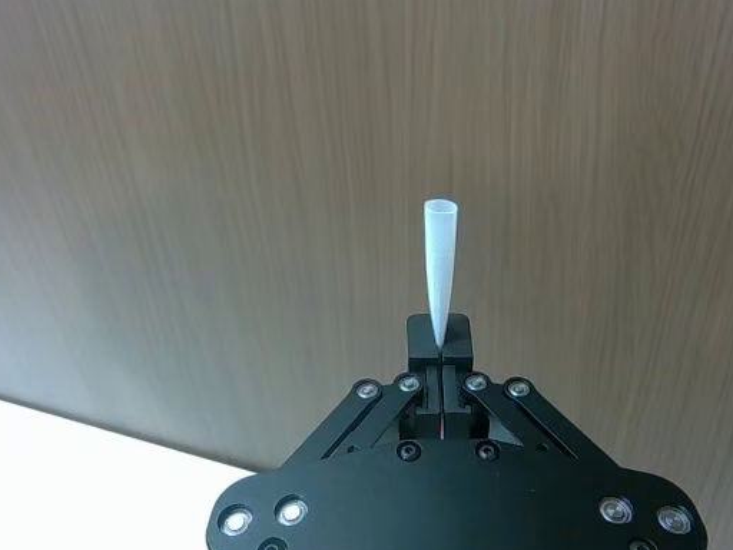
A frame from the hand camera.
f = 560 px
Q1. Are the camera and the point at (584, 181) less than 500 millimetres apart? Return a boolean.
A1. True

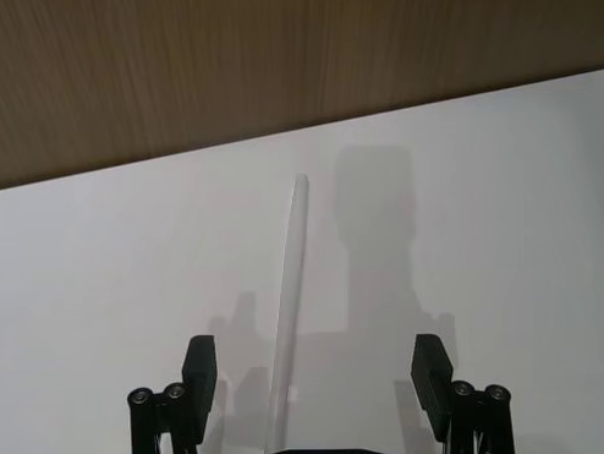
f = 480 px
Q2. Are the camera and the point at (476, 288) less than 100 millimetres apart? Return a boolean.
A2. False

